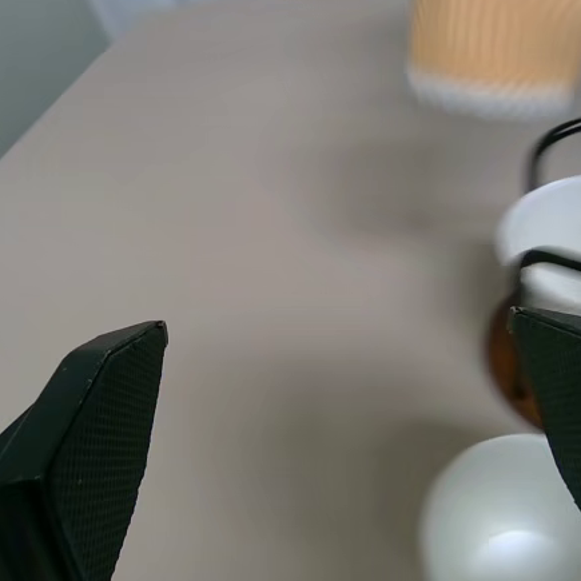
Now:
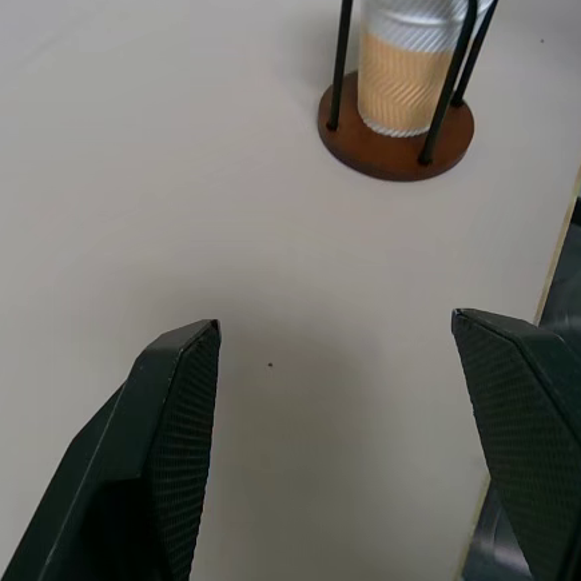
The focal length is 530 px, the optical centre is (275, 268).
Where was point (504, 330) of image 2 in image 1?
on the gripper
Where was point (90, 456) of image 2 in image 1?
on the gripper
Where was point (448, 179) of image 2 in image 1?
out of view
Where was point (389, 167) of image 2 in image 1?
out of view
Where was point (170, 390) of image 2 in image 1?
on the gripper
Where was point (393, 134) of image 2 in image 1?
out of view
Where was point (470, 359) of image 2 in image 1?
on the gripper
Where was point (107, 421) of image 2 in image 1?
on the gripper
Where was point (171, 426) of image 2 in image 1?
on the gripper
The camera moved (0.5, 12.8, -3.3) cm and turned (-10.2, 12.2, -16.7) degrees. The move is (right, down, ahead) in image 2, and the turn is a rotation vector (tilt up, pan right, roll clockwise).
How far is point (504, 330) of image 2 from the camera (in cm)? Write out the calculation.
Match in image 1: it moves with the camera, so can't triangulate
Depth ≈ 8.3 cm
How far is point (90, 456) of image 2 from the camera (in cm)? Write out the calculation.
Match in image 1: it moves with the camera, so can't triangulate
Depth ≈ 6.5 cm
